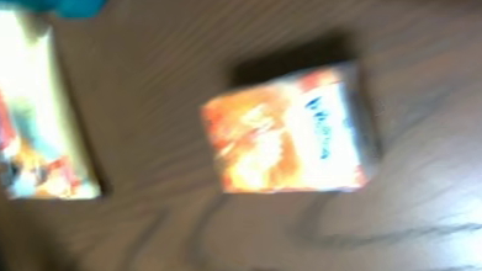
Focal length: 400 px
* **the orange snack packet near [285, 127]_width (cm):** 5.2
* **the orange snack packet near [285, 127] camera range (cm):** 18.2
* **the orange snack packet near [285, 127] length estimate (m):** 0.074
